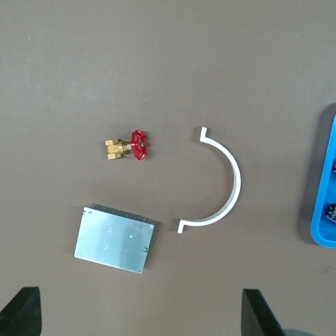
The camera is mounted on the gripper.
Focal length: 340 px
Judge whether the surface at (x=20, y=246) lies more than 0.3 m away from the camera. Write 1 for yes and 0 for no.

1

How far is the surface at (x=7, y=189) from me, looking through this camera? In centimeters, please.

64.3

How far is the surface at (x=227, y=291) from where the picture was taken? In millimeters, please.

664

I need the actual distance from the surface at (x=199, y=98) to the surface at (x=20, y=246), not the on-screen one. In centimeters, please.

44.5

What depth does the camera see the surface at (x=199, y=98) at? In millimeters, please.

614

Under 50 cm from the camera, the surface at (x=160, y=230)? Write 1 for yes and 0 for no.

0

